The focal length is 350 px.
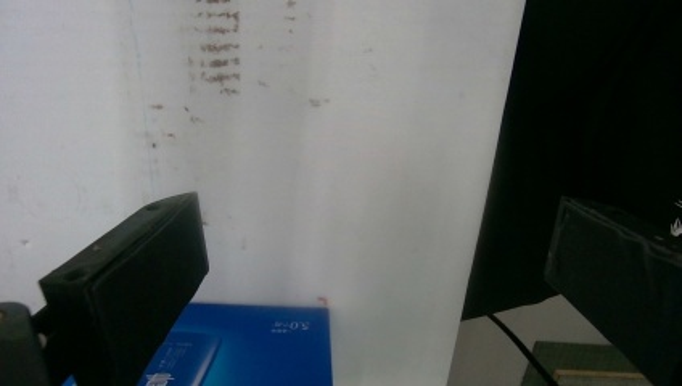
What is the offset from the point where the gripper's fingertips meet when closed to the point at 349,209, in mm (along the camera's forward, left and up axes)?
(205, 2, -7)

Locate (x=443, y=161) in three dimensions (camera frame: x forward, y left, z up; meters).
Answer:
(0.311, -0.091, 0.028)

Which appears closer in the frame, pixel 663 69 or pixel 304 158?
pixel 304 158

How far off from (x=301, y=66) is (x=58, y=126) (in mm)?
201

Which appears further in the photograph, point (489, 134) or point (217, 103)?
point (489, 134)

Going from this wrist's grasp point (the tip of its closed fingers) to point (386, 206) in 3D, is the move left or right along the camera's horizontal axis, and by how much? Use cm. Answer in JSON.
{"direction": "right", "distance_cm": 3.2}

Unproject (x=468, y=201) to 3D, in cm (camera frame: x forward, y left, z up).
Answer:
(32.5, -11.9, -0.8)

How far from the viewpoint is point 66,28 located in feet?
0.843

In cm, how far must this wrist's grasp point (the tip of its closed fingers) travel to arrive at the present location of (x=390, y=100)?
20.0

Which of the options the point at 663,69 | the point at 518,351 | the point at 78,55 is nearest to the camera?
the point at 78,55

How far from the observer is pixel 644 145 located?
360 millimetres

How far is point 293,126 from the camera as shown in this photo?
29.2 centimetres

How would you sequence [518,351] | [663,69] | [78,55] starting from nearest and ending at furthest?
[78,55]
[663,69]
[518,351]

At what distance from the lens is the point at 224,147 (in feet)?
0.960

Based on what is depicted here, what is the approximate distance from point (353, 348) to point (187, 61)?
12.27 inches

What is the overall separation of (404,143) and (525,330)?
123.6 centimetres

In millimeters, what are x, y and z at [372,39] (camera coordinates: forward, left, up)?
(276, -24, 122)

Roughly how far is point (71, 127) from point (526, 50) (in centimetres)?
47.8

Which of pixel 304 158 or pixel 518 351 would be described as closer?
pixel 304 158

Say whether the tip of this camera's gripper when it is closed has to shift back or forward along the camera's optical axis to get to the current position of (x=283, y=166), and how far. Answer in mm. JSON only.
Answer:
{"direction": "forward", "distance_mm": 188}

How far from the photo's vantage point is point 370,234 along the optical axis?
1.074 feet

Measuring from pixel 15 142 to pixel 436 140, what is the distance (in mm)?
346

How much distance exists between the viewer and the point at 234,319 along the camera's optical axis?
317mm

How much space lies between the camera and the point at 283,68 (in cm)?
27.7

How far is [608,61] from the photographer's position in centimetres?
38.4

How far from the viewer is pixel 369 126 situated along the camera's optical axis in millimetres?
296

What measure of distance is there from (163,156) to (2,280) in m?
0.194
